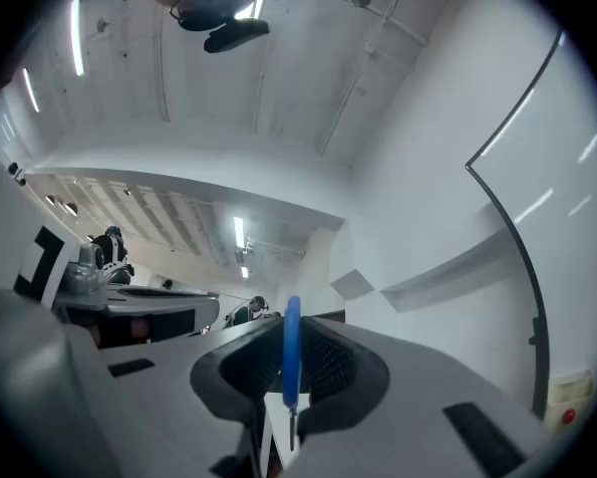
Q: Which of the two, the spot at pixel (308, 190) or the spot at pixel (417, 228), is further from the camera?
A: The spot at pixel (308, 190).
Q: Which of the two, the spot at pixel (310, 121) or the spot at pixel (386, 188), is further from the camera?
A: The spot at pixel (310, 121).
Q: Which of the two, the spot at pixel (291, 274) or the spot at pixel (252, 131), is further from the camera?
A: The spot at pixel (291, 274).
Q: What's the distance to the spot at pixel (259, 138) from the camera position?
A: 1.73 metres.
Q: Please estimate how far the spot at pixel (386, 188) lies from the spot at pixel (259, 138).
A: 1.64 metres.
